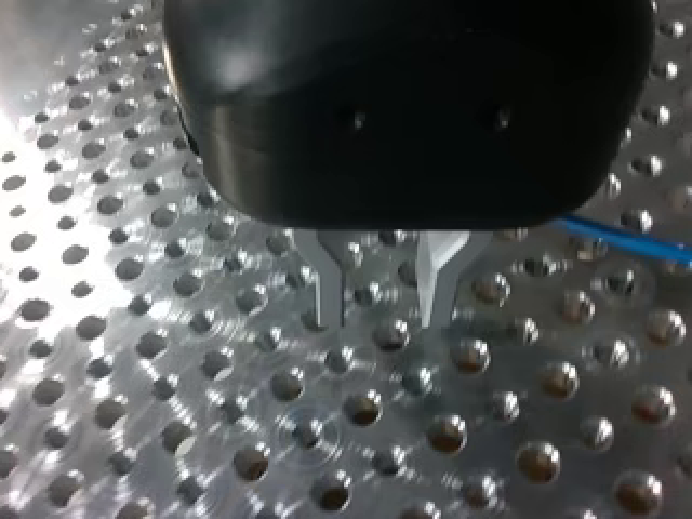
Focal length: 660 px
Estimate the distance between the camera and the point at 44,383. 6.8 inches.
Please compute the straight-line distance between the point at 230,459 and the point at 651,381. 3.8 inches.
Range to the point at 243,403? 6.3 inches.
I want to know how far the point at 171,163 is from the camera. 8.5 inches.
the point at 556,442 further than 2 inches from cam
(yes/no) Yes.
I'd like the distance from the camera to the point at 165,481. 6.0 inches.
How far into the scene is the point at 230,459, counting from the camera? 6.0 inches.
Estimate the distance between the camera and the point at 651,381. 5.8 inches.
